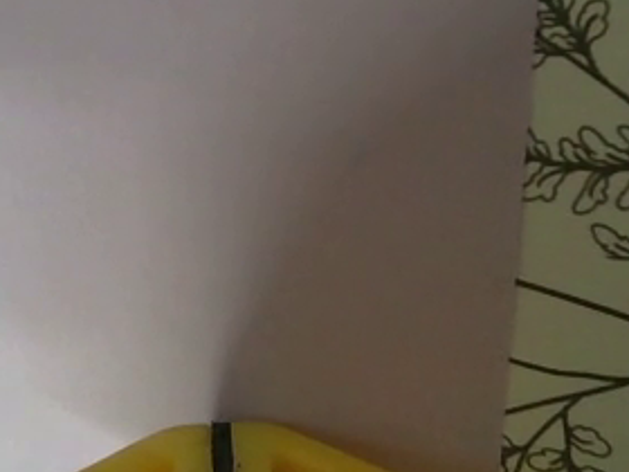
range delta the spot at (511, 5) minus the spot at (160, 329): -2.6 cm
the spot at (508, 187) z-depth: 7.4 cm
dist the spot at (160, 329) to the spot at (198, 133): 2.3 cm
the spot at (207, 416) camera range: 9.6 cm
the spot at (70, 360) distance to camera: 10.1 cm
